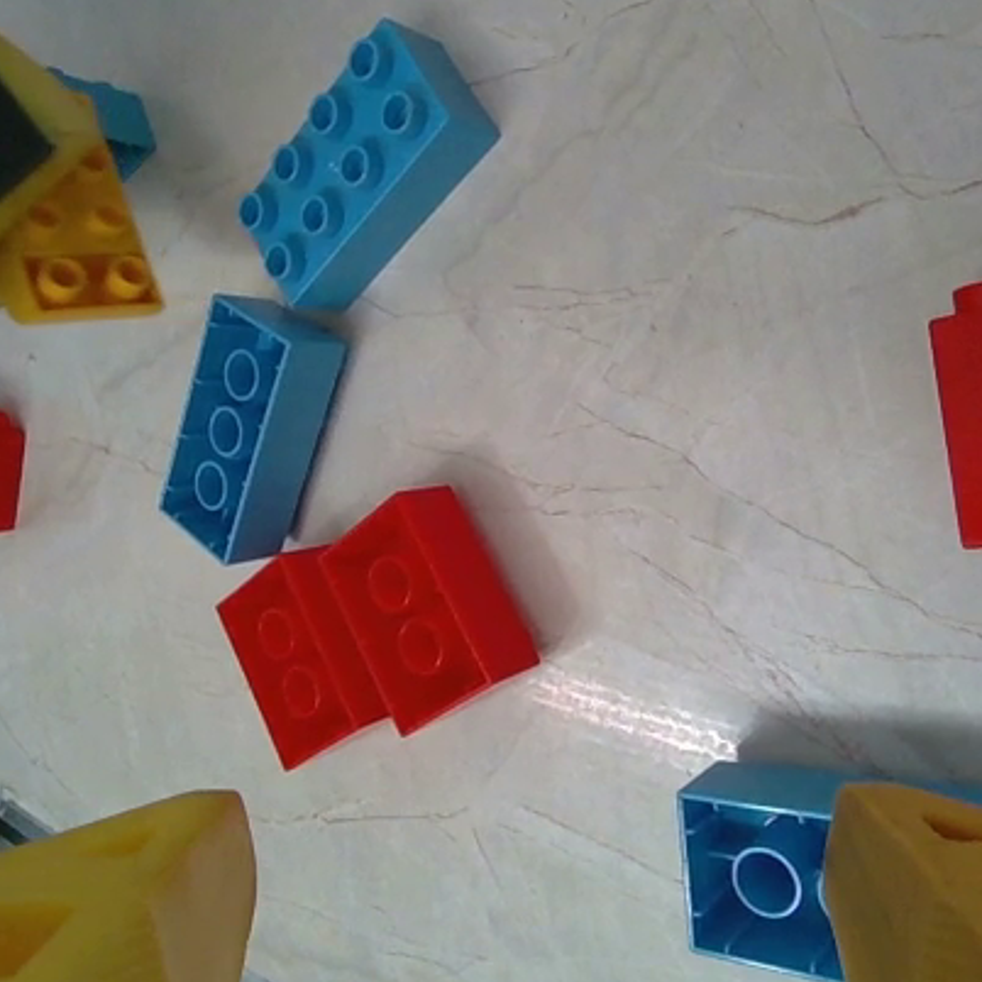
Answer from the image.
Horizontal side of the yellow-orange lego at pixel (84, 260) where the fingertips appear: right
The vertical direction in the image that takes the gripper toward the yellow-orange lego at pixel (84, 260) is up.
